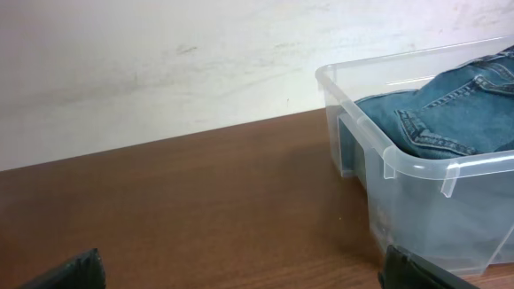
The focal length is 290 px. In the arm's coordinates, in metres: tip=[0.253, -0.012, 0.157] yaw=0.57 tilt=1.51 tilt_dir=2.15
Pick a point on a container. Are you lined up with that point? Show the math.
Container: pixel (448, 204)
Going straight down, the gripper lands: below the picture
Offset right in the picture ~ 0.138 m
Offset up in the picture ~ 0.098 m
Picture right, in the arm's axes = (cos(yaw), sin(yaw)) = (cos(0.57), sin(0.57)) = (0.842, 0.540)
Picture up, in the arm's axes = (-sin(yaw), cos(yaw)) = (-0.540, 0.842)
Move = offset right * picture right + offset up * picture up = 0.138 * (0.842, 0.540) + 0.098 * (-0.540, 0.842) = (0.063, 0.157) m
New position = tip + move = (0.253, -0.012) + (0.063, 0.157) = (0.316, 0.145) m
Length of the move = sqrt(0.063**2 + 0.157**2) = 0.169 m
Lined up (within 0.02 m)? 0.169 >= 0.02, so no
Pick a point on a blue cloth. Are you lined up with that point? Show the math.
Blue cloth: pixel (460, 118)
Going straight down, the gripper lands: below the picture
Offset right in the picture ~ 0.212 m
Offset up in the picture ~ 0.208 m
Picture right, in the arm's axes = (cos(yaw), sin(yaw)) = (cos(0.57), sin(0.57)) = (0.842, 0.540)
Picture up, in the arm's axes = (-sin(yaw), cos(yaw)) = (-0.540, 0.842)
Move = offset right * picture right + offset up * picture up = 0.212 * (0.842, 0.540) + 0.208 * (-0.540, 0.842) = (0.066, 0.290) m
New position = tip + move = (0.253, -0.012) + (0.066, 0.290) = (0.319, 0.278) m
Length of the move = sqrt(0.066**2 + 0.290**2) = 0.297 m
Lined up (within 0.02 m)? 0.297 >= 0.02, so no
